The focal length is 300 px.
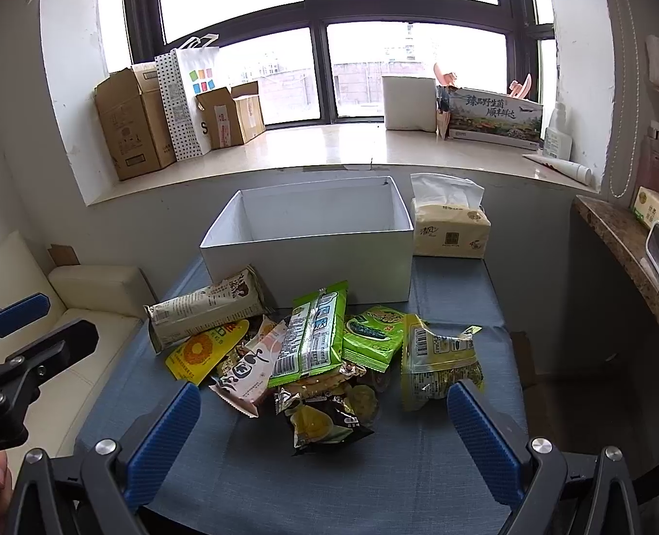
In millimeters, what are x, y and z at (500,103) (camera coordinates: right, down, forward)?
(489, -485, 659)

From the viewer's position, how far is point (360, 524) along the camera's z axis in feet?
0.646

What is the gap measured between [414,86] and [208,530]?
3.453 ft

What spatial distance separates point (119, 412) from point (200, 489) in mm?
178

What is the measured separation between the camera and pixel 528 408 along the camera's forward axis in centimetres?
60.6

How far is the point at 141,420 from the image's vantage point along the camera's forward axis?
73 millimetres

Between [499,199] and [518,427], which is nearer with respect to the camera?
[518,427]

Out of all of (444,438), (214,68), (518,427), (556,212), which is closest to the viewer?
(518,427)

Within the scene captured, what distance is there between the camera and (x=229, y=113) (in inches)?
33.10

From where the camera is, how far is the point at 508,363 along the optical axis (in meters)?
0.321

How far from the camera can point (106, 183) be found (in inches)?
32.51

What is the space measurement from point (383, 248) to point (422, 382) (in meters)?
0.174

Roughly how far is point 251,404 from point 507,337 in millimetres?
342

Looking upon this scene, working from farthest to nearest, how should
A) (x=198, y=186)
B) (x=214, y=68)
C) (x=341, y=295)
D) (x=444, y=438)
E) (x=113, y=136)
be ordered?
(x=214, y=68) > (x=113, y=136) > (x=198, y=186) > (x=341, y=295) > (x=444, y=438)

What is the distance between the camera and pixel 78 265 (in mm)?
925

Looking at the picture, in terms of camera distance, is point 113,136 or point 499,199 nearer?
point 499,199

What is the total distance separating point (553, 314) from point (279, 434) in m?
0.813

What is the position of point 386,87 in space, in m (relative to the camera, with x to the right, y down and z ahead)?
(0.174, -0.550, 0.775)

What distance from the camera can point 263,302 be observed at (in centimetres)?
40.6

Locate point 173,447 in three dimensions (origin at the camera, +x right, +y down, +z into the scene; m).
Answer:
(-0.053, 0.060, 0.077)

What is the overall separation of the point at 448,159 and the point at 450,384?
49.9 cm

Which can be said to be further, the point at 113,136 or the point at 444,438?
the point at 113,136

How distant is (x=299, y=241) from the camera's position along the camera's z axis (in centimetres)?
37.4
